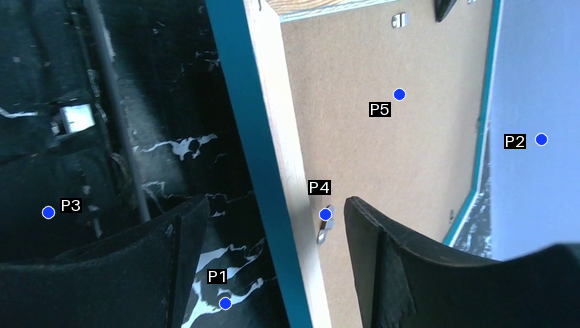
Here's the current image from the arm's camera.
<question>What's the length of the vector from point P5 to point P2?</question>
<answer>56.1 centimetres</answer>
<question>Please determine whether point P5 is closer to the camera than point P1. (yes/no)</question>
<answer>No.</answer>
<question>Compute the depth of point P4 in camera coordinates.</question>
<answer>16.9 centimetres or so.</answer>
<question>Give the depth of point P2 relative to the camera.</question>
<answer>Roughly 58.5 centimetres from the viewpoint.</answer>
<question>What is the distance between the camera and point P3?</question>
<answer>Point P3 sits about 11.6 centimetres away.</answer>
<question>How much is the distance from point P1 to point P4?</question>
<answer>My estimate is 7.9 centimetres.</answer>
